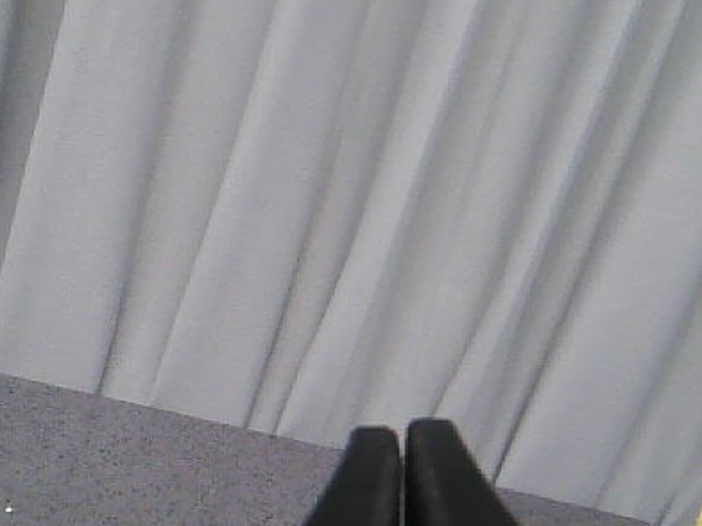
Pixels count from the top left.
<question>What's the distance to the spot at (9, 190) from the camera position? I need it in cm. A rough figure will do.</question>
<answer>74 centimeters</answer>
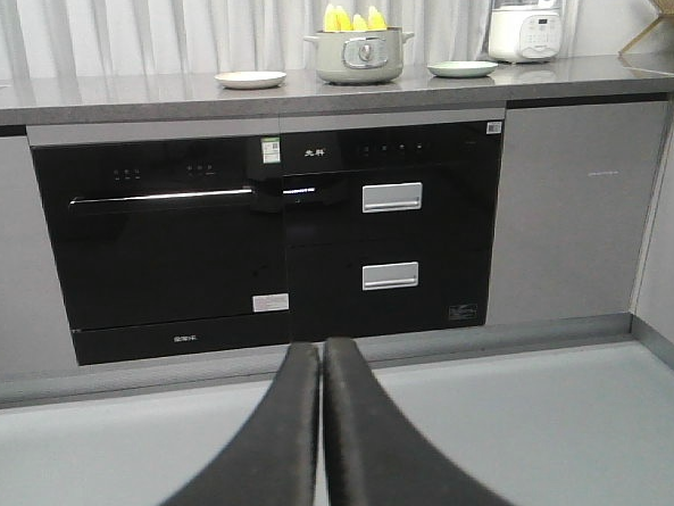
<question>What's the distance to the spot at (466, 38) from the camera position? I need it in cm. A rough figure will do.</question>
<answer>200 centimeters</answer>
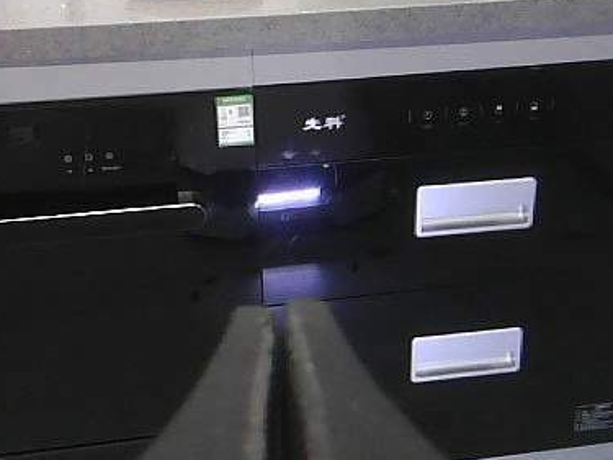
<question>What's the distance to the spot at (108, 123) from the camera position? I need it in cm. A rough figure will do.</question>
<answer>97 centimeters</answer>
